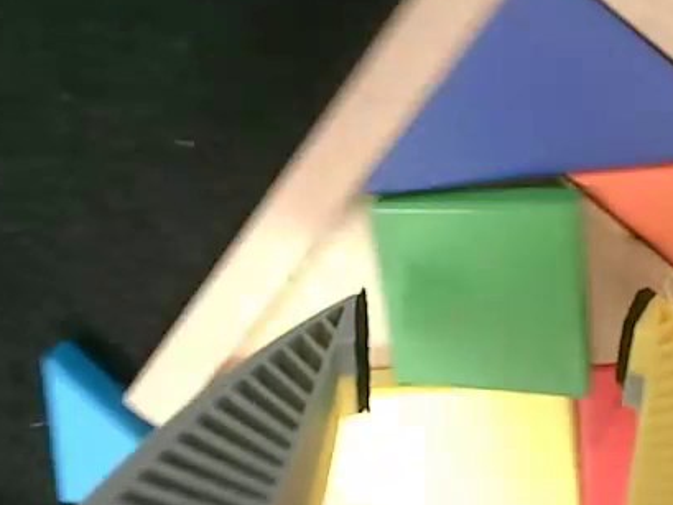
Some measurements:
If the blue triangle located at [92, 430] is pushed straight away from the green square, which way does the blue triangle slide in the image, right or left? left
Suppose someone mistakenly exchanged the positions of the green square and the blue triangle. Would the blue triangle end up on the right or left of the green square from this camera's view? right
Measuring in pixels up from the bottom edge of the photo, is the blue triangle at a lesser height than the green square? yes
